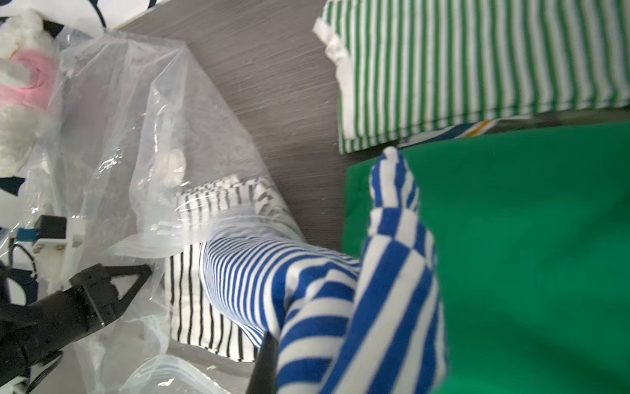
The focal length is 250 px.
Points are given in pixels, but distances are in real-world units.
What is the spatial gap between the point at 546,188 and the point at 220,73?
379mm

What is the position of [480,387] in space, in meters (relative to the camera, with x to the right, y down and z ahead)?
(0.105, 0.114, 0.170)

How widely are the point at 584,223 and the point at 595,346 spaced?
6.3 centimetres

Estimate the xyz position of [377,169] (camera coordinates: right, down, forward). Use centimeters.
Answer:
(2.1, -0.9, 8.8)

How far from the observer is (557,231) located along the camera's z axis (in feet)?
0.534

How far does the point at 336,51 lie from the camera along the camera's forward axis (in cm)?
25.5

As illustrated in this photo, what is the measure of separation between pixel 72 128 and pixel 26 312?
492 millimetres

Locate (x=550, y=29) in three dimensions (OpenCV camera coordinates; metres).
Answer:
(0.164, -0.109, 0.191)

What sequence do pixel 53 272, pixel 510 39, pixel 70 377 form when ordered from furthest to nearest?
pixel 70 377
pixel 53 272
pixel 510 39

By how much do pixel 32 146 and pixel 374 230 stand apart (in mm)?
697

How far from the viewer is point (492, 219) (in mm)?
177

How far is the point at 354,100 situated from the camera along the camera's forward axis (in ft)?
0.802

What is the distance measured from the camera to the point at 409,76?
224 mm

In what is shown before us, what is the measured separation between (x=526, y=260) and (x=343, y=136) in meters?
0.168

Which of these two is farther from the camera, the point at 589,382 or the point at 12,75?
the point at 12,75

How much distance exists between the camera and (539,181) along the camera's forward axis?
169mm

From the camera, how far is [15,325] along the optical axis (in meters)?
0.197

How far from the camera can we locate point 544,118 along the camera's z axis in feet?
0.623

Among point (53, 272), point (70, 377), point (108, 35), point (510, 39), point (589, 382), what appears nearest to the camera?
point (589, 382)

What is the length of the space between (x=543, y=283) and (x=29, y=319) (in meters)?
0.396

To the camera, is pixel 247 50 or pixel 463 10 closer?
pixel 463 10

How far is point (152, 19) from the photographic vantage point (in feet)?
1.447

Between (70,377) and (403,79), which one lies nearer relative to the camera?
(403,79)
